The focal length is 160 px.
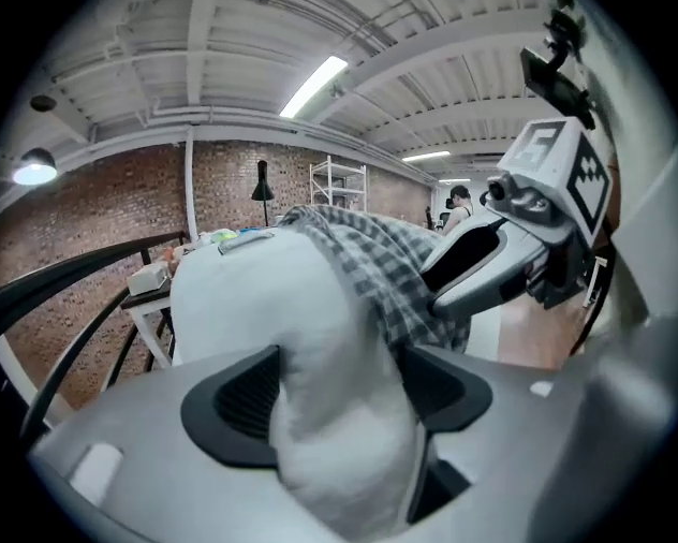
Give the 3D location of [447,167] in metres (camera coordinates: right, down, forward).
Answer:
(3.653, -3.485, 4.255)

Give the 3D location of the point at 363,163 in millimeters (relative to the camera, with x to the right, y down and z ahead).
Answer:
(616, -2795, 3703)

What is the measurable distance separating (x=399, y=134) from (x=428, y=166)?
2.758 m

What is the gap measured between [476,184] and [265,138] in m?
6.283

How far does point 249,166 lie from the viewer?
2240mm

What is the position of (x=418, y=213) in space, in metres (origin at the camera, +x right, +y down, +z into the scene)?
(3.218, -2.359, 5.914)

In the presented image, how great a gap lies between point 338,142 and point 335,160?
40.9 centimetres

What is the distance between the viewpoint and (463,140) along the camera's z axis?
2.704 metres

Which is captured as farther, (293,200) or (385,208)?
(385,208)

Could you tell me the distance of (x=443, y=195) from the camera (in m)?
4.906

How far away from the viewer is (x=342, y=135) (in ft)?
8.586

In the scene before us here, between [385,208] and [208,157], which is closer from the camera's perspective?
[208,157]

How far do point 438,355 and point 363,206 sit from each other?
3955 millimetres

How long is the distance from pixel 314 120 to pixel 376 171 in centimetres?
241.1

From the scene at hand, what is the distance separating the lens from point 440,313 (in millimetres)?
113

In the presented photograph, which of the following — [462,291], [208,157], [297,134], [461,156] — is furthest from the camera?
[461,156]

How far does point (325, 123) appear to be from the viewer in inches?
103.40

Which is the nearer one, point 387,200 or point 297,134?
point 297,134

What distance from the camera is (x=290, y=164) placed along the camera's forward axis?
2.651 m

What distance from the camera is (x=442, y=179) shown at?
4.791m

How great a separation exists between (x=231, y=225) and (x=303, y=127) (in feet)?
6.826

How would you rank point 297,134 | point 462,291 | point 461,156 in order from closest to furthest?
point 462,291 → point 297,134 → point 461,156

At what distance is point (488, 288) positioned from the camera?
8.7cm
